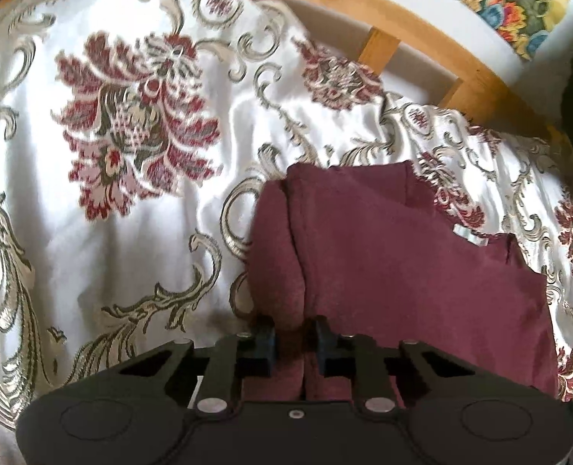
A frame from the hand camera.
- Is point column 401, row 148 at less than 0.2 meters from the camera?
A) No
B) Yes
- A)
- Please estimate how far point column 306, row 101 lies from point column 490, row 149.
A) 0.326 meters
B) 0.179 meters
- A)
- hey which is further back, point column 200, row 361 or point column 436, row 177
A) point column 200, row 361
B) point column 436, row 177
- B)
- Does the gap between the lens and point column 75, row 340 exceed 0.24 meters?
A) No
B) Yes
- A)
- Ranking point column 203, row 305 and point column 490, row 149 by distance from the camera, which comes out farther?
A) point column 490, row 149
B) point column 203, row 305
- A)
- How far does the camera sit from point column 306, row 101?
A) 0.181 meters
B) 0.332 meters
- B)
